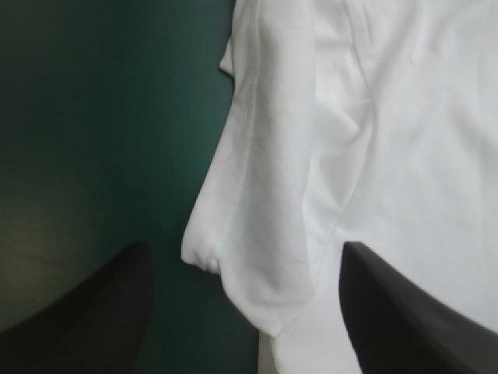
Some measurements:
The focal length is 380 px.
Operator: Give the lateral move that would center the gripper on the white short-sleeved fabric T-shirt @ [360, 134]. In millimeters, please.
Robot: Something like 64 millimeters to the right.
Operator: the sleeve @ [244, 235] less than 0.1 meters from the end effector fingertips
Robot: yes
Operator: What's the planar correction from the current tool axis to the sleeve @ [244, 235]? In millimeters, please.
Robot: Move 1 millimeter to the left and 34 millimeters down.
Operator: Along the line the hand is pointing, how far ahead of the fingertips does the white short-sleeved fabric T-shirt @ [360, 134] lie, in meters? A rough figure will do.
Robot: Around 0.11 meters to go.
